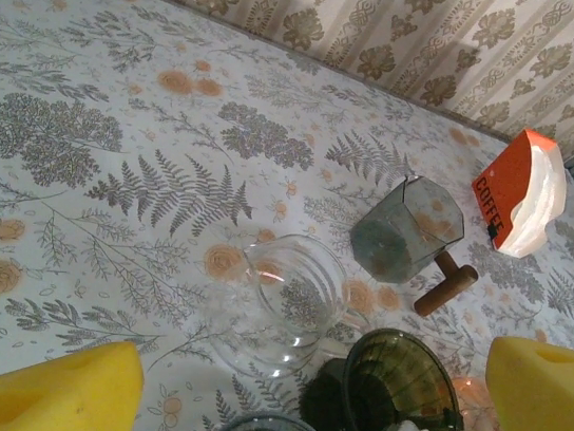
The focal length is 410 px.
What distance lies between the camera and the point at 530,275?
23.51 inches

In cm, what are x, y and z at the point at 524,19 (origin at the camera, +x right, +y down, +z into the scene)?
(38.3, -31.5, 63.1)

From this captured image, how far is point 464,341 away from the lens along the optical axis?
0.471 m

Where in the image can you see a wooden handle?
(446, 288)

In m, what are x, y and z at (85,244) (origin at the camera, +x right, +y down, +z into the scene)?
(-0.167, 0.024, 0.349)

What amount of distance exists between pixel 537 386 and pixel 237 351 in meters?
0.308

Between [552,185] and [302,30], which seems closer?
[552,185]

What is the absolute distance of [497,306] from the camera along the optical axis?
0.529m

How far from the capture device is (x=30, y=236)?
1.095 feet

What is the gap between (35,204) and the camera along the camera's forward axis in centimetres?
34.8

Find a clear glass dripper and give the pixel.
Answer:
[276, 296]

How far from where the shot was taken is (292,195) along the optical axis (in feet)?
1.564

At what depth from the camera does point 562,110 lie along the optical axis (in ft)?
2.581

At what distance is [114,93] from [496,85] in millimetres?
652

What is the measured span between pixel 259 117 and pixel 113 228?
238mm

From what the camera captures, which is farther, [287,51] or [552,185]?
[287,51]

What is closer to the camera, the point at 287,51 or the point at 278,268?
the point at 278,268

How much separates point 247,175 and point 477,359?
13.28 inches

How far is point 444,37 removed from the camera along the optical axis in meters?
0.657
